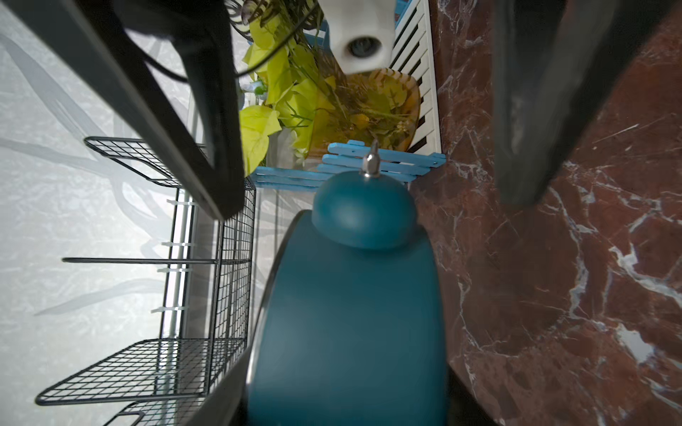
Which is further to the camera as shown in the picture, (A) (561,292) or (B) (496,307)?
(B) (496,307)

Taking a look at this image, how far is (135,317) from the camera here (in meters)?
0.413

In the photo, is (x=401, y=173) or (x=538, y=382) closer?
(x=538, y=382)

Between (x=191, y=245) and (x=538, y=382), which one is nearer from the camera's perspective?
(x=538, y=382)

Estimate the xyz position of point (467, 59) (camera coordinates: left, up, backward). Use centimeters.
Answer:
(-16.7, 18.6, -31.2)

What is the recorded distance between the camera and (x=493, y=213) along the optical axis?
26.7cm

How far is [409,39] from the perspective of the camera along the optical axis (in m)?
0.419

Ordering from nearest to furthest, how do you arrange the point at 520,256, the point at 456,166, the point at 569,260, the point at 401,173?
the point at 569,260, the point at 520,256, the point at 456,166, the point at 401,173

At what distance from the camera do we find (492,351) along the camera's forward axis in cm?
25.9

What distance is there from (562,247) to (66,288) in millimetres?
675

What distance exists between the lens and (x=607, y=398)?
17.1 cm

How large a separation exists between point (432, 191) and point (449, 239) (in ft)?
0.245

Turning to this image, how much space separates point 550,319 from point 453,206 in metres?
0.153

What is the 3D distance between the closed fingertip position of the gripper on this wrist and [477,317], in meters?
0.254

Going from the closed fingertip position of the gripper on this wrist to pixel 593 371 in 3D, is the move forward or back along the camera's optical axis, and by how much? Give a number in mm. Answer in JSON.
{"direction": "forward", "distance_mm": 84}

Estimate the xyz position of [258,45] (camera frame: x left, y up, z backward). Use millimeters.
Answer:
(94, 180, -275)

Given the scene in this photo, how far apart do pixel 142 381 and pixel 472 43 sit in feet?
2.202

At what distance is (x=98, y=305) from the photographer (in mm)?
402

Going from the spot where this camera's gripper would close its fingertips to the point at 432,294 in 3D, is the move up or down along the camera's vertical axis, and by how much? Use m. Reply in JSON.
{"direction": "up", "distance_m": 0.029}

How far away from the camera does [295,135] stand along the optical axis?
1.235ft

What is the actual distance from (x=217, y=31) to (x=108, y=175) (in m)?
0.506

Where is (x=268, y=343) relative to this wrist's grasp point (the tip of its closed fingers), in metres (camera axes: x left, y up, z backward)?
(0.019, 0.018, 0.032)

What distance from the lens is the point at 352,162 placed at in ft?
1.130

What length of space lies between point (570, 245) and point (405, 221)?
21.1cm

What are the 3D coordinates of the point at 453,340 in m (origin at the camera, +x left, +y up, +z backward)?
(-0.149, -0.159, -0.314)

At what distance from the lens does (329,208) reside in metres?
0.073

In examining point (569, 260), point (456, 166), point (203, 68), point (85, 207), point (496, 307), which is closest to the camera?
point (203, 68)
